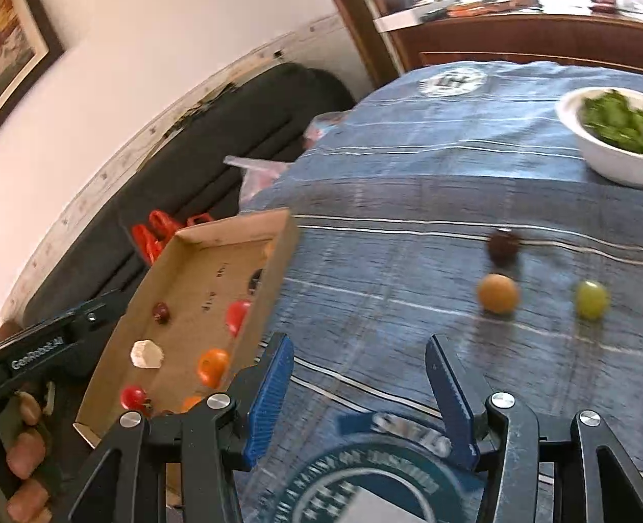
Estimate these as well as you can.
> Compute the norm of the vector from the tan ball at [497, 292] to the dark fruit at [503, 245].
The real-world distance between the tan ball at [497, 292] and the dark fruit at [503, 245] is approximately 0.041m.
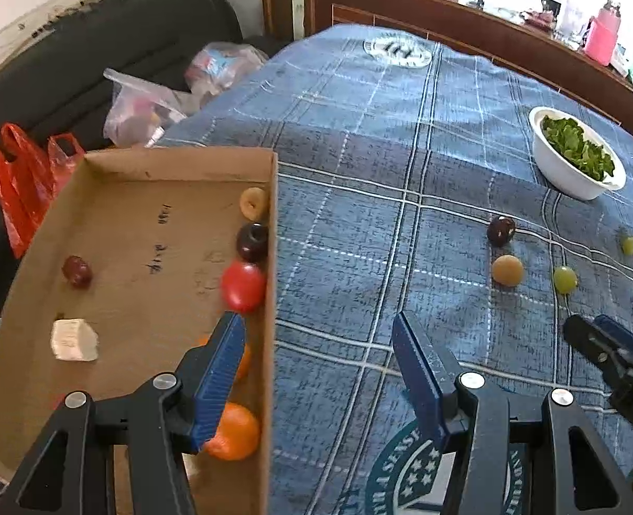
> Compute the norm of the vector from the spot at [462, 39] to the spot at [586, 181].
The real-world distance between the spot at [462, 39] and the spot at [586, 181] is approximately 0.630m.
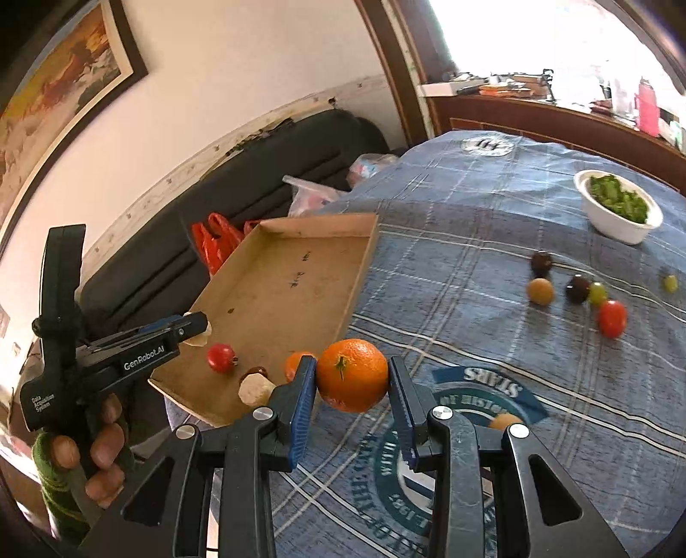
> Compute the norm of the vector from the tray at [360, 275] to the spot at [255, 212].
The real-world distance between the tray at [360, 275] and the spot at [255, 212] is approximately 0.963m.
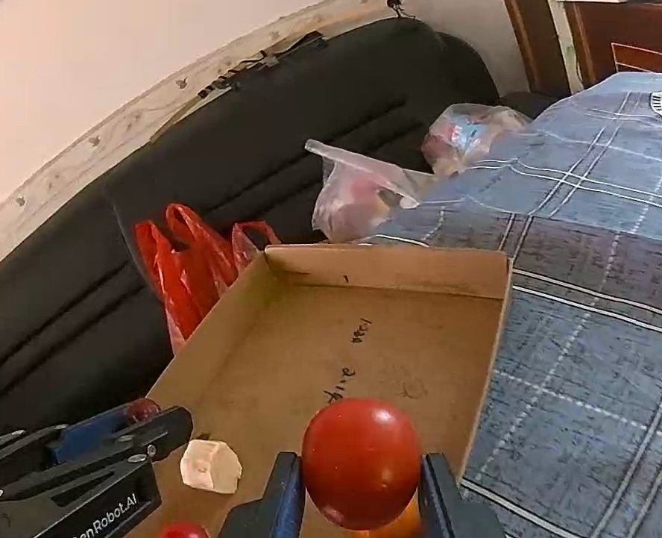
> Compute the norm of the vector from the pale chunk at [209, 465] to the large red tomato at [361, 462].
The real-world distance between the pale chunk at [209, 465] and the large red tomato at [361, 462] is approximately 0.160m.
